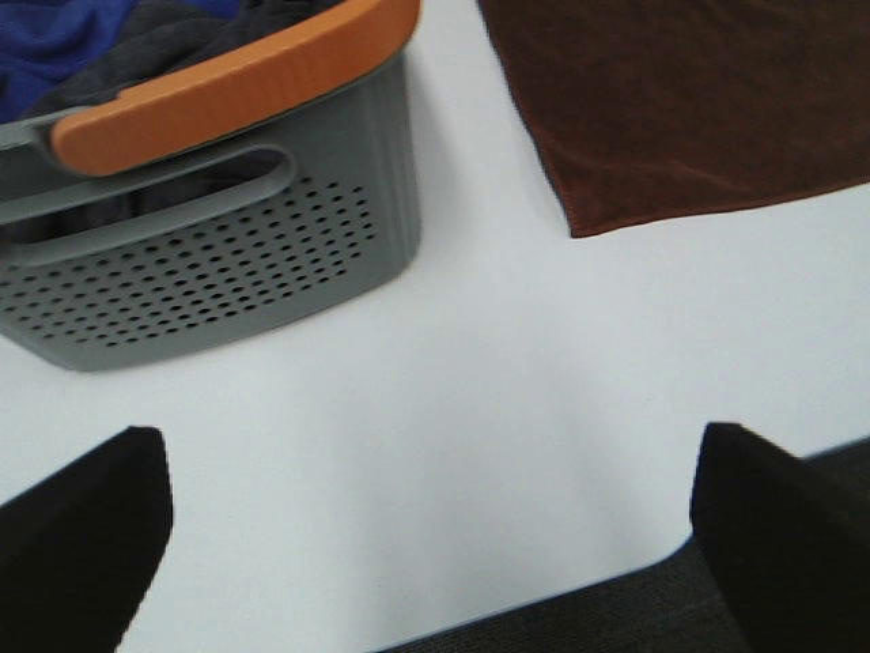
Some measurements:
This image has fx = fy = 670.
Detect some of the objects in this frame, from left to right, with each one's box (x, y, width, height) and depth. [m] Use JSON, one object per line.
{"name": "gray plastic laundry basket", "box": [0, 54, 419, 316], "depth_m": 0.322}
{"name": "dark gray cloth", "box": [29, 0, 314, 117], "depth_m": 0.396}
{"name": "brown cloth", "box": [478, 0, 392, 237], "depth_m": 0.455}

